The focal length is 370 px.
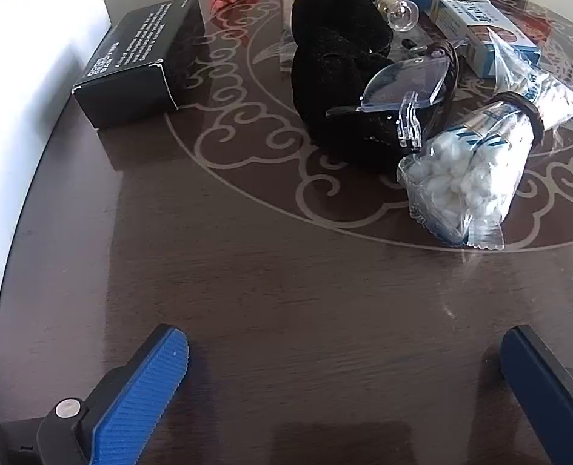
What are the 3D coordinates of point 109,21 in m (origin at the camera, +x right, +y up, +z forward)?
(-0.185, 0.205, 0.300)

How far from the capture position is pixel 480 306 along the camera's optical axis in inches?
4.51

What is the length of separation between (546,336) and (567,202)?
0.068 metres

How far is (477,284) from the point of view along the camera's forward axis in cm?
11.9

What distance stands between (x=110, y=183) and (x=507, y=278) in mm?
181

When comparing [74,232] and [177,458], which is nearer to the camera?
[177,458]

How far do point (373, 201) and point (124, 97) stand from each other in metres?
0.142

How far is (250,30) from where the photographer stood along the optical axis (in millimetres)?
245

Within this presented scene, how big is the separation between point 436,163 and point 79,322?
146 mm

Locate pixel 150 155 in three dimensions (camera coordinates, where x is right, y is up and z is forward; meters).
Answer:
(-0.070, 0.038, 0.178)

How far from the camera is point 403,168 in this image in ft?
0.380

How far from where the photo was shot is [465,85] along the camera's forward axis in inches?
7.20

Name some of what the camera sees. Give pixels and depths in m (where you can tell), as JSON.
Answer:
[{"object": "matte black rectangular box", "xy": [142, 60], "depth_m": 0.171}, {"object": "small glass bulb", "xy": [400, 14]}]

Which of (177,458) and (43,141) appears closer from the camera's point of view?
(177,458)

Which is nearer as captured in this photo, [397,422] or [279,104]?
[397,422]

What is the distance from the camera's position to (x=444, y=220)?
0.380 feet

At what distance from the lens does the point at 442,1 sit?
0.668 feet

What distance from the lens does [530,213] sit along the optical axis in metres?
0.132
